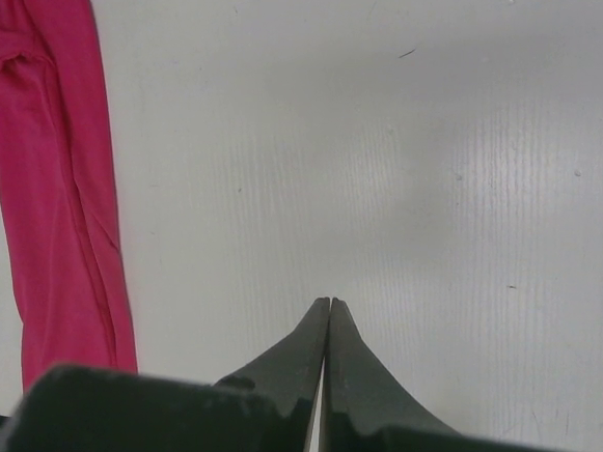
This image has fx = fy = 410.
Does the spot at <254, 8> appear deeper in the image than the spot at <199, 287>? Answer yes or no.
no
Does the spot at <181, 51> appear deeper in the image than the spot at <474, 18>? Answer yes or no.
yes
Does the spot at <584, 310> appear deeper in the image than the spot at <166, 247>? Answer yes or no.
no
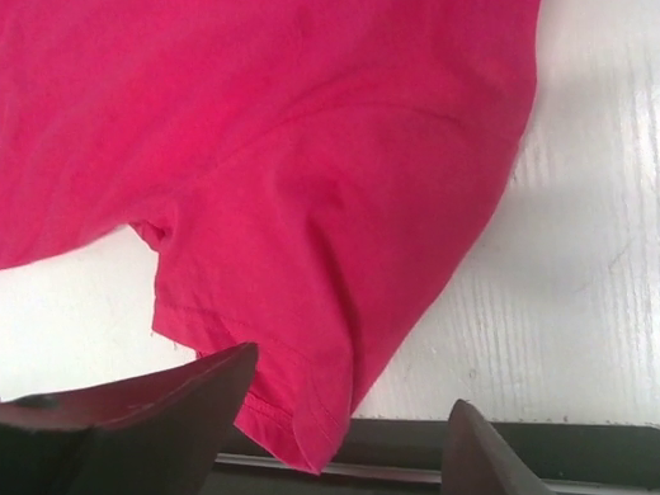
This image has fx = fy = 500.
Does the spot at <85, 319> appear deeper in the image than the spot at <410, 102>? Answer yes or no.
yes
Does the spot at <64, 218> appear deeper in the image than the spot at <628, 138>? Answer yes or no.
yes
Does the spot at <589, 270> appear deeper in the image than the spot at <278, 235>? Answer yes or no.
no
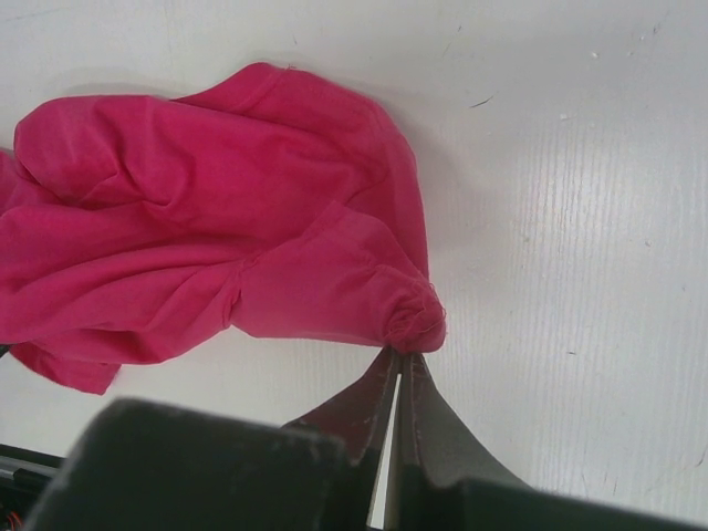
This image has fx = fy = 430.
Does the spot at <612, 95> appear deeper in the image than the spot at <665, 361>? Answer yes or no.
no
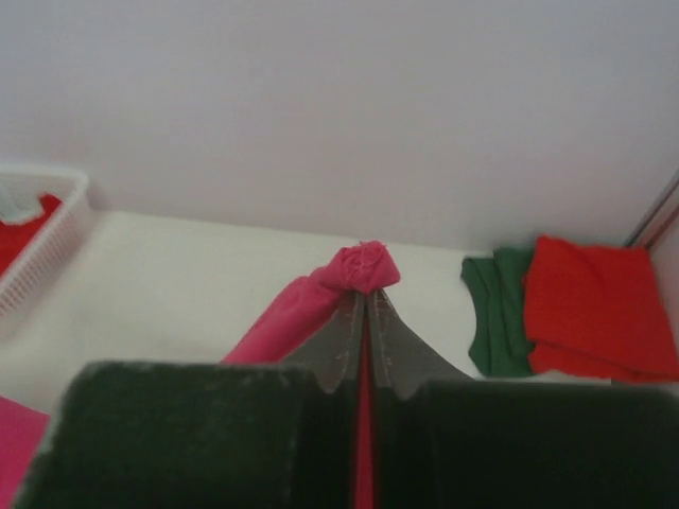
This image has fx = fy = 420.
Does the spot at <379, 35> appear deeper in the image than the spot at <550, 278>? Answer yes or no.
no
